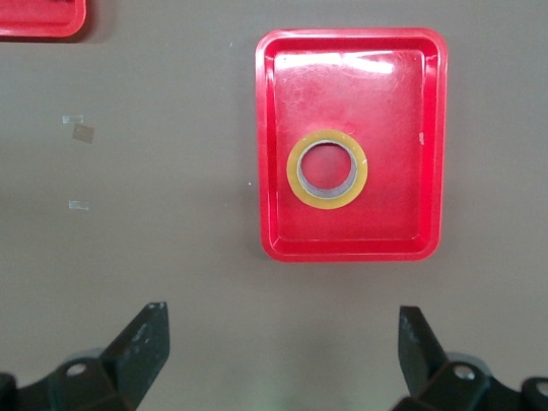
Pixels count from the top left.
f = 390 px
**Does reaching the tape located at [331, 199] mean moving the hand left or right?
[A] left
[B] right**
[B]

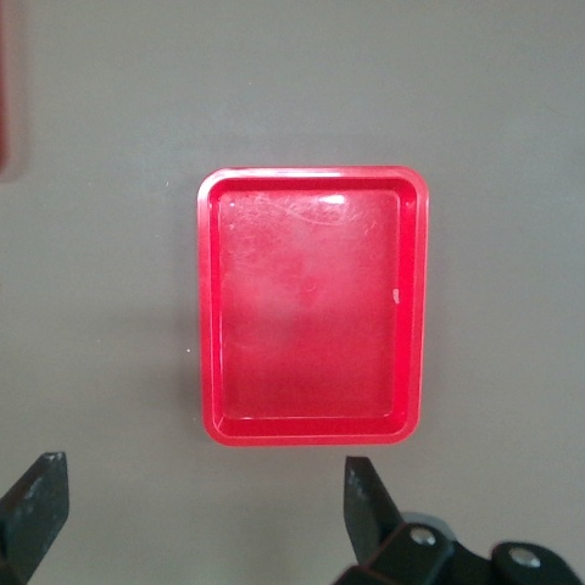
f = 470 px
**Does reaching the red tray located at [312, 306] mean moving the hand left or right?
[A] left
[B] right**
[B]

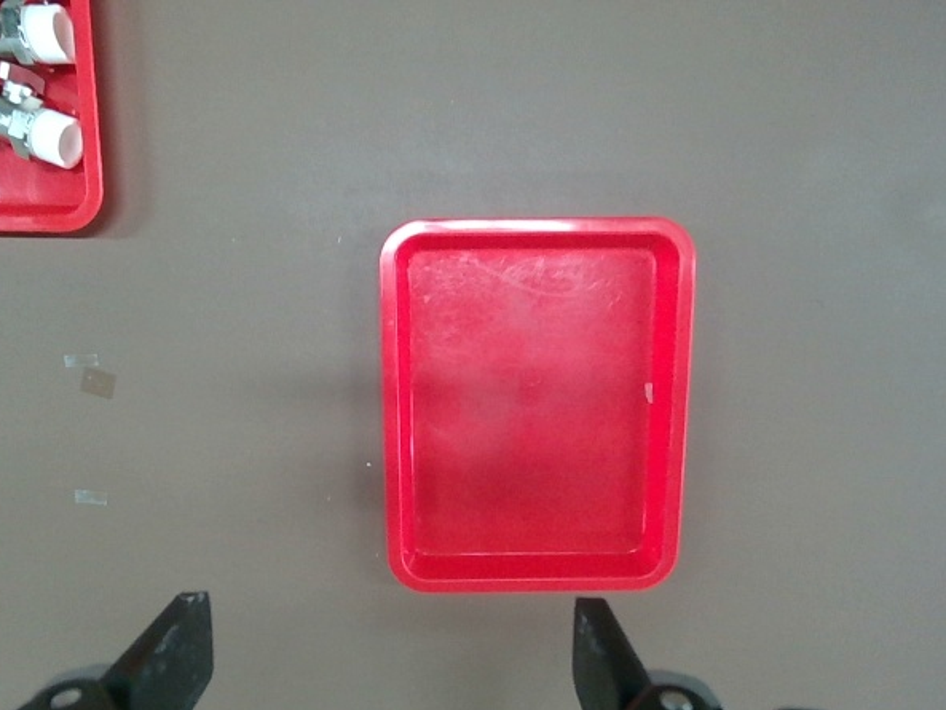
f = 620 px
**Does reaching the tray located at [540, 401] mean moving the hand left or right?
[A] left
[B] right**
[B]

